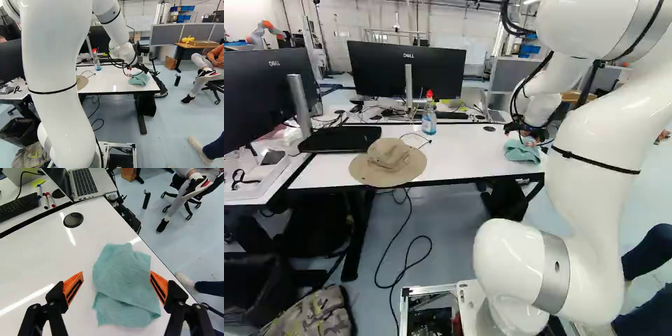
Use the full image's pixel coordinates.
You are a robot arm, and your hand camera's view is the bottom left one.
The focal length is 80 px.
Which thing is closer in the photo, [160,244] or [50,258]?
[50,258]

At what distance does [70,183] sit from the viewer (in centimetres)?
44.8

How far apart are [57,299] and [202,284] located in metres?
1.17

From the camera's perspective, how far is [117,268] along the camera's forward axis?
0.23 metres

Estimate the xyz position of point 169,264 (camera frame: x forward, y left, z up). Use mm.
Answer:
(1089, -711, -126)

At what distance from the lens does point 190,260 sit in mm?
1100

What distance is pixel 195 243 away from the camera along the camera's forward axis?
119.6cm

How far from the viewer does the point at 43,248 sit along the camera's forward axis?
32.1cm

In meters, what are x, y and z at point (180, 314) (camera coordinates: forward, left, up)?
(0.091, -0.072, -0.066)

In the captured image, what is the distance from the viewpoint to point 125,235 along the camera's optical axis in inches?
13.10

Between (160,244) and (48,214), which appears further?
(160,244)

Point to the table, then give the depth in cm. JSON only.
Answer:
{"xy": [38, 259], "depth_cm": 30.3}

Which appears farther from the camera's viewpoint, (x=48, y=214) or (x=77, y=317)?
(x=48, y=214)

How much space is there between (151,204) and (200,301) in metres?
1.60

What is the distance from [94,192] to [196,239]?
153.8 cm

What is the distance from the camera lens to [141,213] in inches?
56.92

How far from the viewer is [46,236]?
0.34 meters

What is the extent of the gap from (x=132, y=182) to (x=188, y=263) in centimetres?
190.7
